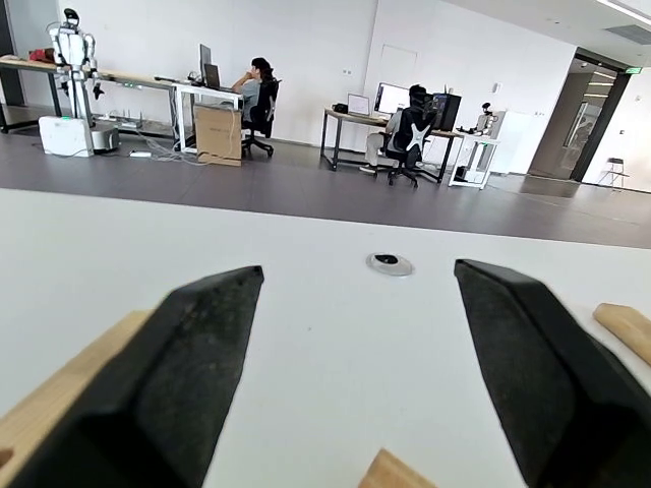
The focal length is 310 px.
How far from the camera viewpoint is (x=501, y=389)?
0.239 feet

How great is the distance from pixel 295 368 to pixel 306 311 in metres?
0.07

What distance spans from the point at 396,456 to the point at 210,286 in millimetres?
153

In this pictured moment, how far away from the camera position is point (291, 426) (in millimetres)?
174

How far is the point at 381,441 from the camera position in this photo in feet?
0.57

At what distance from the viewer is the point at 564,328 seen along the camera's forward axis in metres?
0.06

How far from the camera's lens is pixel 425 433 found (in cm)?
18.6

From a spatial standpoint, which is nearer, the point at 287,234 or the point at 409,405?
the point at 409,405

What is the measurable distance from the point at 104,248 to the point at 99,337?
0.14m

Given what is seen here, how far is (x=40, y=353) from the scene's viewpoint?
0.18m

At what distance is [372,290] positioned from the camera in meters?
0.32

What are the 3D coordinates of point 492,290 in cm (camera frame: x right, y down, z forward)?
(3.6, 0.7, 7.4)

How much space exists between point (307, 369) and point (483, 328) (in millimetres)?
157

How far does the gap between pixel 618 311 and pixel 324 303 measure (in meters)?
0.32

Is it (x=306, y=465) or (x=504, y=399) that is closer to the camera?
(x=504, y=399)

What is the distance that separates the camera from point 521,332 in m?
0.06

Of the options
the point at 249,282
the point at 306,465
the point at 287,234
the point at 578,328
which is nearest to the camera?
the point at 578,328

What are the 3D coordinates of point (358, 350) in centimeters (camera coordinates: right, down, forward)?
(1.4, 7.1, 24.0)

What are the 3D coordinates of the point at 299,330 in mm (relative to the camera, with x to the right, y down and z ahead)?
(-33, 57, 246)

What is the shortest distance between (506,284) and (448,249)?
1.307ft

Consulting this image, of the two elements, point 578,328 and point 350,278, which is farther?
point 350,278

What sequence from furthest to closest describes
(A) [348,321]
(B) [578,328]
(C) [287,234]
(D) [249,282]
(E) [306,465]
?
(C) [287,234] → (A) [348,321] → (E) [306,465] → (D) [249,282] → (B) [578,328]

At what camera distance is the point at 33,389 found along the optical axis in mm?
163
